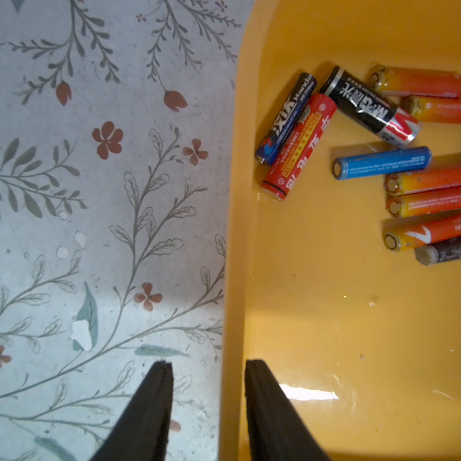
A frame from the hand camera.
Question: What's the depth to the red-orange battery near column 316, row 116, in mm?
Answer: Maybe 123 millimetres.

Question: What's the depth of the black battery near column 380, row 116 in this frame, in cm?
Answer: 12.3 centimetres, roughly.

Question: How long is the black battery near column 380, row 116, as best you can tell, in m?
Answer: Roughly 0.050 metres.

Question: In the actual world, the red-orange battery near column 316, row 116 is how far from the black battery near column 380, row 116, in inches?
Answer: The distance is about 1.2 inches.

